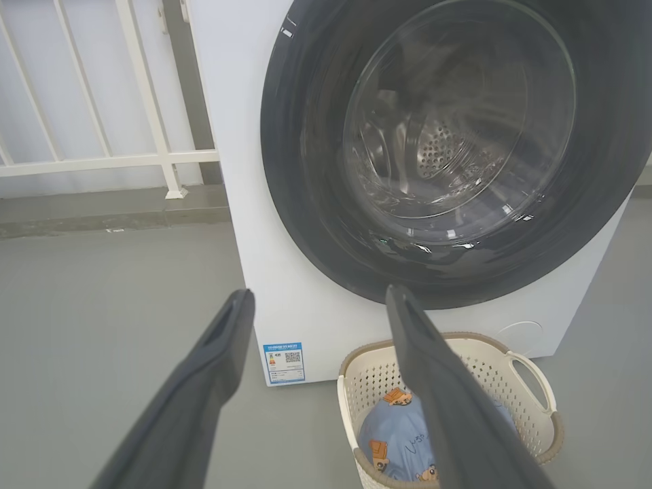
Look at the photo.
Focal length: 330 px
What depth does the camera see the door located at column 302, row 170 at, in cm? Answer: 39.0cm.
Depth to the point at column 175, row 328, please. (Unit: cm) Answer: 79.0cm.
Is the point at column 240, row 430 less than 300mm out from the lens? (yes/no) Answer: No.
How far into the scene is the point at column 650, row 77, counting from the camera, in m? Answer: 0.354m.
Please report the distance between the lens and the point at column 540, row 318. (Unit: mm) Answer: 613mm.
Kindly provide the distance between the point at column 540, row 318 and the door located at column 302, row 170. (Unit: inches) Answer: 20.5in.
